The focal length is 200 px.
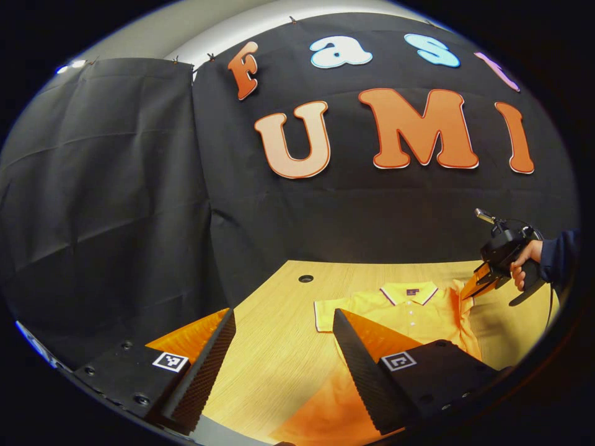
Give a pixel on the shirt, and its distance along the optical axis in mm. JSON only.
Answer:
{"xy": [419, 313], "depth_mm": 363}

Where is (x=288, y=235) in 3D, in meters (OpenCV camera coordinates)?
(-0.037, 0.060, 0.822)

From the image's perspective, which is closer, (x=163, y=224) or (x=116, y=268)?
(x=116, y=268)

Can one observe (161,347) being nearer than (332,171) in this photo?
Yes

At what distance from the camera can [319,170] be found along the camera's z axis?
0.638 m

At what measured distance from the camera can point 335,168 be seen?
628 millimetres

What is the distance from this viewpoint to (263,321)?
1.462 feet

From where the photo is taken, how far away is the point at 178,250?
0.695m

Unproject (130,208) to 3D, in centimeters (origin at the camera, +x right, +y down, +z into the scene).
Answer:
(-59.9, -6.6, 52.8)

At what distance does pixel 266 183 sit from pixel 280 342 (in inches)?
24.89

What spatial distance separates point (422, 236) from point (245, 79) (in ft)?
3.117

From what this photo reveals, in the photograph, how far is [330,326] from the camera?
0.400 meters

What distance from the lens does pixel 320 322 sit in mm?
420

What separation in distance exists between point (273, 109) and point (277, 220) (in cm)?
50.6

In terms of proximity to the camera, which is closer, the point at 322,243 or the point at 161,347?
the point at 161,347

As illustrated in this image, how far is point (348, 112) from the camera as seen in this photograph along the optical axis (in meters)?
0.527

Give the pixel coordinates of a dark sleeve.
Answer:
(559,263)

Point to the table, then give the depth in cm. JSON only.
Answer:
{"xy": [271, 353], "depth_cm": 33.3}

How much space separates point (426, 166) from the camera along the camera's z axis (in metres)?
0.507

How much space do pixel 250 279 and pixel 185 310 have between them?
1.153 ft
